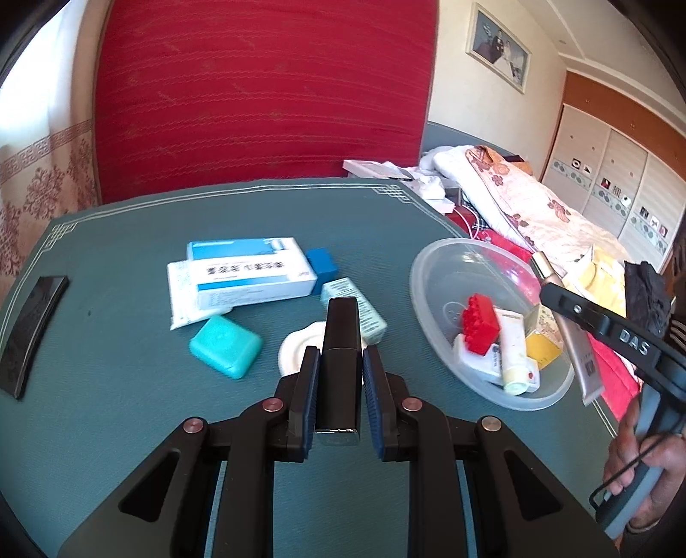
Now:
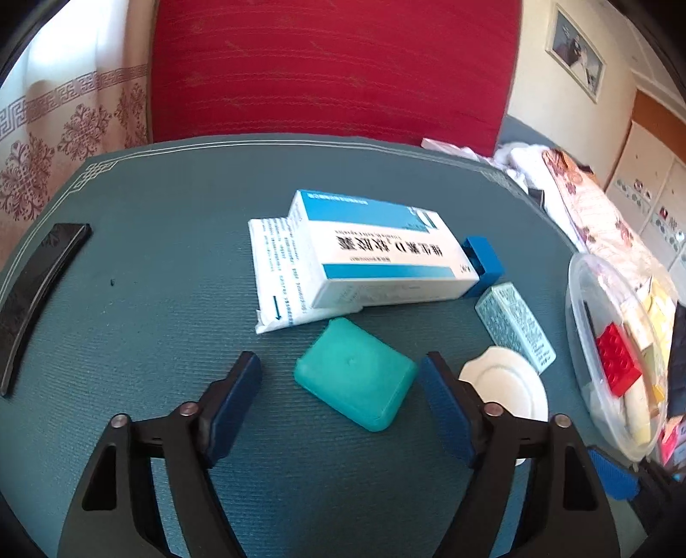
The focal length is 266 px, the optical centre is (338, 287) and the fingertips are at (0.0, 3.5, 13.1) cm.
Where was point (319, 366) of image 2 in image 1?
[201, 342]
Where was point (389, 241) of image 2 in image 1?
[241, 265]
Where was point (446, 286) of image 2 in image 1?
[284, 287]
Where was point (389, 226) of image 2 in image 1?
[245, 255]
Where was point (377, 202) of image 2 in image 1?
[241, 240]
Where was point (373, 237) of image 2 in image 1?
[231, 264]
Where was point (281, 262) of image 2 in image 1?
[184, 286]
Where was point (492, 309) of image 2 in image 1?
[325, 298]
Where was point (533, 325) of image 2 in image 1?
[362, 304]
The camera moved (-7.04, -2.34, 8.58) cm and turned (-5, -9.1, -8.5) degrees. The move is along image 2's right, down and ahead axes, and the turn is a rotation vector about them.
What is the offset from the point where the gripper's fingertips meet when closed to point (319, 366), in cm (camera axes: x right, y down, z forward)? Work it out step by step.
Match in image 1: (201, 342)
Lens distortion: too large to triangulate
Depth by eye: about 11.2 cm
Right of the camera = (x - centre x) * depth / focal length = (319 - 338) * 11.2 / 266 = -0.8 cm
Down from the camera = (y - centre y) * depth / focal length = (366 - 287) * 11.2 / 266 = 3.3 cm
Offset = (right, down, depth) - fingertips = (-0.8, 3.3, 11.2) - (0.0, 3.5, 13.1) = (-0.8, -0.2, -1.9) cm
Between the fingers? yes
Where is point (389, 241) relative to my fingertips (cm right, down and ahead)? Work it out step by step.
Match in image 1: (241, 265)
Lens distortion: too large to triangulate
Depth by eye: about 13.9 cm
Right of the camera: about 2.8 cm
Down from the camera: about -2.5 cm
Offset = (right, down, depth) - fingertips = (2.8, -2.5, 13.9) - (0.0, 3.5, 13.1) = (2.8, -6.0, 0.8) cm
Between the fingers? no
